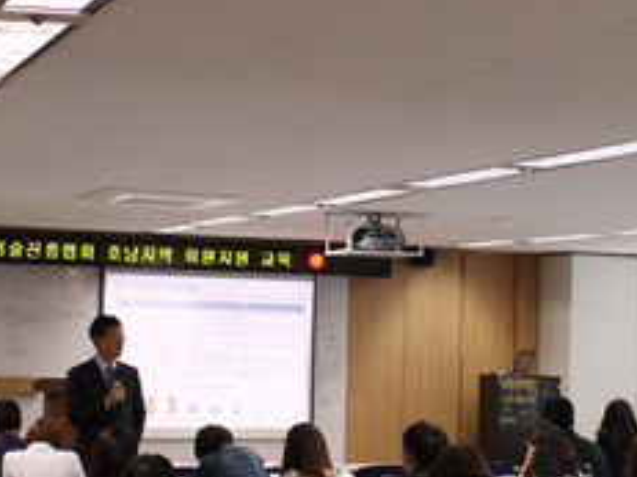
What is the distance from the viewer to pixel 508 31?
4969 mm

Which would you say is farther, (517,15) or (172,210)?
(172,210)

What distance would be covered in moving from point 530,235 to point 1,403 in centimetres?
659

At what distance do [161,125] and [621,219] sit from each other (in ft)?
20.3

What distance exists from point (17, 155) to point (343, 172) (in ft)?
6.44

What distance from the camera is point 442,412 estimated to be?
58.9 ft

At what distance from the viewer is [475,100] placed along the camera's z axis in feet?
21.3

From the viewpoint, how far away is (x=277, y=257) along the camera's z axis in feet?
54.4

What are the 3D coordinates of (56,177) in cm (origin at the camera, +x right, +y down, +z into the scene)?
(-175, -41, 1045)

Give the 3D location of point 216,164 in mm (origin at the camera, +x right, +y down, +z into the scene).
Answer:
(-607, -445, 9255)

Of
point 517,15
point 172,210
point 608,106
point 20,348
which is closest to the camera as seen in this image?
point 517,15

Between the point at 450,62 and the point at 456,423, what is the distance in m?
12.8

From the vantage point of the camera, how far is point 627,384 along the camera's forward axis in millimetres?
17797

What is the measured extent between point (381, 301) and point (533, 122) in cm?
1069

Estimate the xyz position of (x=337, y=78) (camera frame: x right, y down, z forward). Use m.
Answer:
(0.08, -0.63, 6.03)

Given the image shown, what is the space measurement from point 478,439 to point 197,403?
3.55 m

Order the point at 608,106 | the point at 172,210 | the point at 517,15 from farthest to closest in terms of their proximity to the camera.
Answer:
the point at 172,210 > the point at 608,106 > the point at 517,15

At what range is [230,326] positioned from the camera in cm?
1665

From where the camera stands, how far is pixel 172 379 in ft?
54.0

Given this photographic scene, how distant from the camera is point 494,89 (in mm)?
6165

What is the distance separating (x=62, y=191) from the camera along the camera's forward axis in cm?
1150

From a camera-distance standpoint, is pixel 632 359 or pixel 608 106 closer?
pixel 608 106

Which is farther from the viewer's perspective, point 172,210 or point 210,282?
point 210,282
